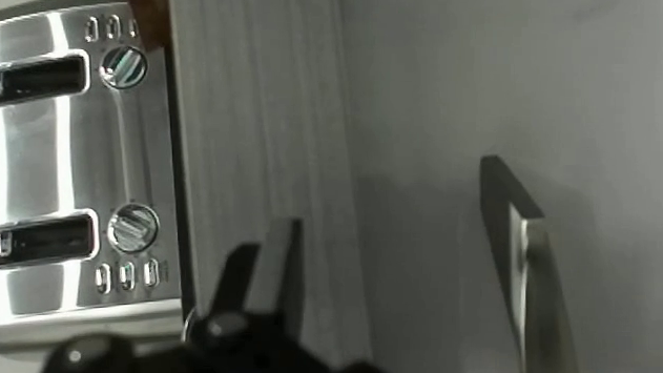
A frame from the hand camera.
camera depth of point [129, 76]: 55.4 cm.
camera proximity point [492, 193] vs point [6, 303]: Point [492, 193].
closest to lens, point [256, 22] or point [296, 240]: Point [296, 240].
point [249, 61] ↔ point [296, 240] distance: 4.8 cm.
point [205, 147] depth estimate: 17.0 cm.
lens-to-point [249, 61] distance: 17.3 cm.
Euclidean distance point [256, 22] to point [205, 147]: 3.1 cm.
